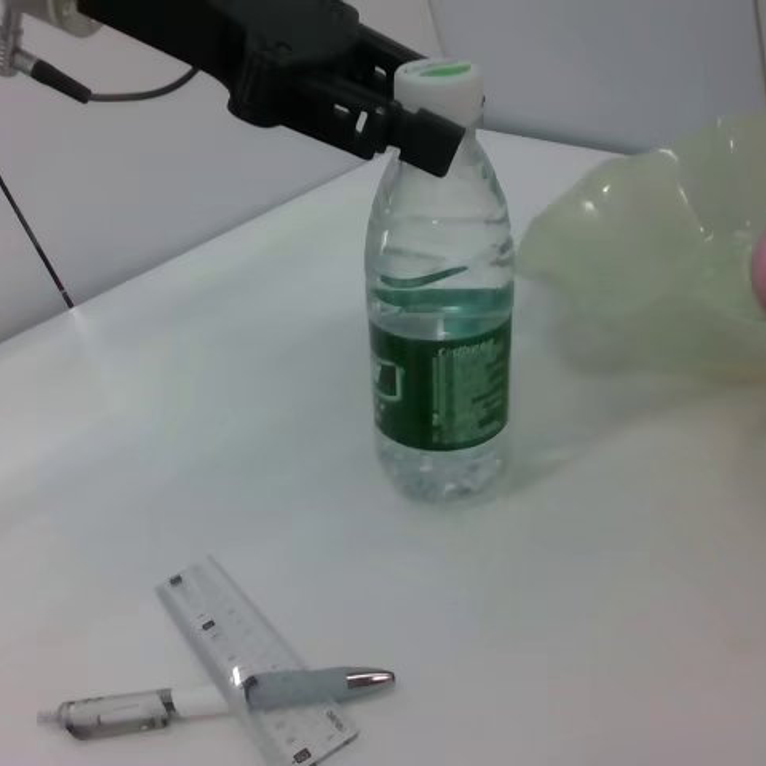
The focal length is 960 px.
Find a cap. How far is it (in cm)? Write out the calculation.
Location: (434, 82)
Opposite edges: (394, 94), (482, 94)
Apparent span = 482 - 394 = 88 px
Actual span: about 3.2 cm
Depth = focal length * actual span / apparent span = 960 * 3.2 / 88 = 34.9 cm
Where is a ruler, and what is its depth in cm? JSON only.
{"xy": [256, 655], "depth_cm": 38.4}
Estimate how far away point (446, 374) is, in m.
0.377
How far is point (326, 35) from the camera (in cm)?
34.8
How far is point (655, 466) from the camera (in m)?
0.404
